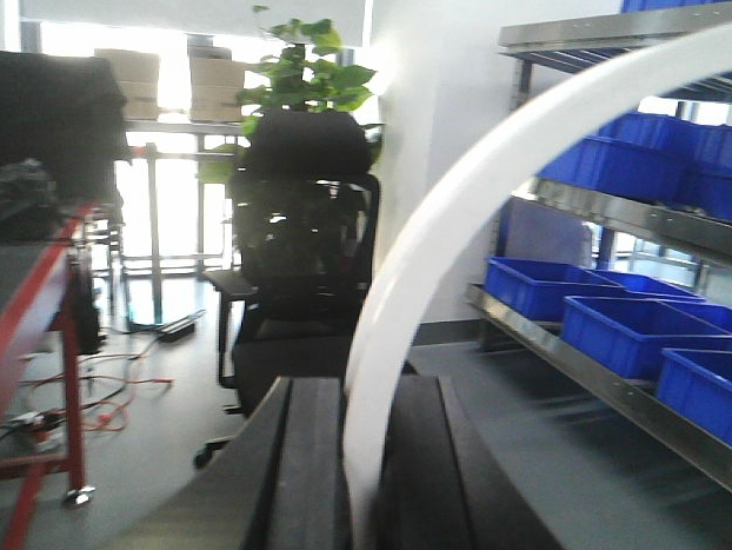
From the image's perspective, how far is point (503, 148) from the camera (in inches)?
3.29

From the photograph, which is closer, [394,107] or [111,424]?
[111,424]

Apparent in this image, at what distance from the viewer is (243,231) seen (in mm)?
1728

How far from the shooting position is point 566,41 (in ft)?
6.412

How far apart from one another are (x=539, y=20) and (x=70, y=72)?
1.800 metres

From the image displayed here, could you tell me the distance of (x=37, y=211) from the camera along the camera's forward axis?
1346 millimetres

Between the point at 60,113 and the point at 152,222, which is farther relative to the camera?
the point at 152,222

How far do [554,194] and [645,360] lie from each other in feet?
2.004

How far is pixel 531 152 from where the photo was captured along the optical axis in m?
0.084

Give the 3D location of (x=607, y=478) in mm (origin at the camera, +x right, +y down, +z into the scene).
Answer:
(784, 659, 1952)

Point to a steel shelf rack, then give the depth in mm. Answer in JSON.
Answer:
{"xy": [603, 205], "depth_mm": 1830}

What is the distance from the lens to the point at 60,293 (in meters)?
1.292

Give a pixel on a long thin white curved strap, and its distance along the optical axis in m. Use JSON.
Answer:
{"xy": [484, 194], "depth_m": 0.085}

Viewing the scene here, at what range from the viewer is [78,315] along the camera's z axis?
1481mm

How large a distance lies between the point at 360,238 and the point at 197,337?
3.799ft

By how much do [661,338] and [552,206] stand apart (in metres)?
0.554

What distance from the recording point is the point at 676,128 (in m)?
2.090

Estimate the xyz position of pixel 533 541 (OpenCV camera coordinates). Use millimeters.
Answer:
(19, 31, 69)

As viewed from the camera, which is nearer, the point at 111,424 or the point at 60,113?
the point at 60,113
